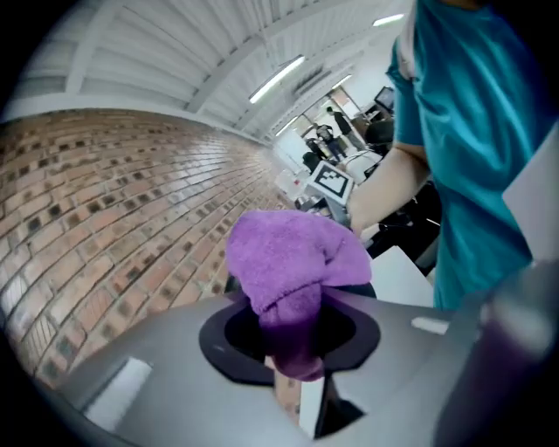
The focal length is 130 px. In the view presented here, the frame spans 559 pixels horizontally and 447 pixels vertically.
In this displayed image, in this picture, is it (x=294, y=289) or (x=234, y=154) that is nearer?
(x=294, y=289)

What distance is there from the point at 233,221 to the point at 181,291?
1.477ft

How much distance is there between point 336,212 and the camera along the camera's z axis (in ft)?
0.585

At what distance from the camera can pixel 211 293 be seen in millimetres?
382

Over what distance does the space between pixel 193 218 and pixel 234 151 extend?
1.286 metres

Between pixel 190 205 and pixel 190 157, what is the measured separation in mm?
438

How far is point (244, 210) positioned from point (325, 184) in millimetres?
744

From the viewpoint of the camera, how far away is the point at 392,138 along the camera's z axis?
1.537ft

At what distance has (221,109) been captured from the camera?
6.085 feet

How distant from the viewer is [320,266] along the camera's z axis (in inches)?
3.49

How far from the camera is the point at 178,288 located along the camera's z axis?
0.309 meters

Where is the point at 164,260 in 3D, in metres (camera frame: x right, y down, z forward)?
(-0.363, 0.124, 0.321)

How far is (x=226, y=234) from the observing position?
609mm

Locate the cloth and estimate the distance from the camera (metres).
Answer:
(293, 263), 0.086 metres

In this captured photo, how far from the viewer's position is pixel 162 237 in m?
0.354

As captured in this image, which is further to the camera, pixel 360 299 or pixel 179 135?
pixel 179 135

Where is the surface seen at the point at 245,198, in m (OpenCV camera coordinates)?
(-0.271, -0.168, 0.971)

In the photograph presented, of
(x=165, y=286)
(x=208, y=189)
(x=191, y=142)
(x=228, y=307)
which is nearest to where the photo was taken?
(x=228, y=307)
